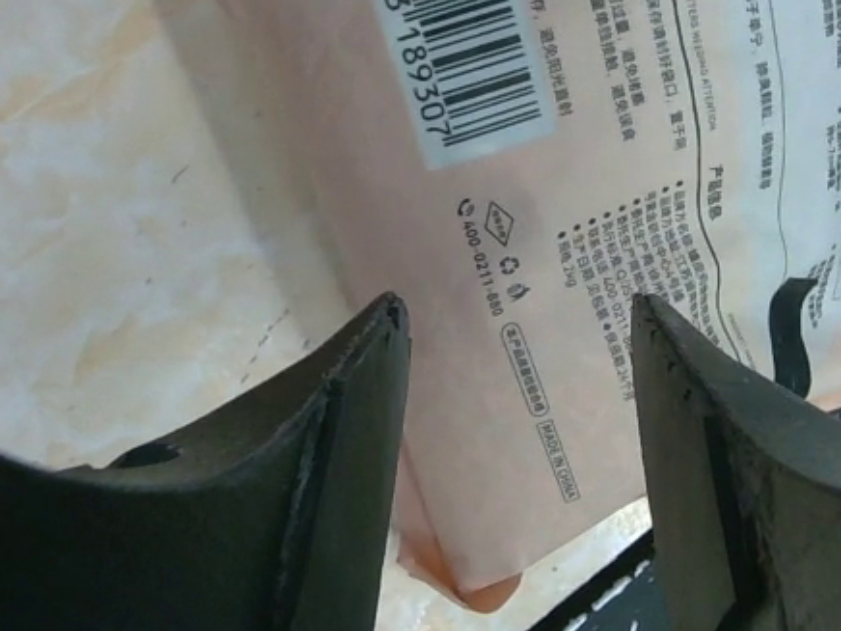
- Compute the distance between the fingertips and the paper bag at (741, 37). Report lengths in cm.
- 8.8 centimetres
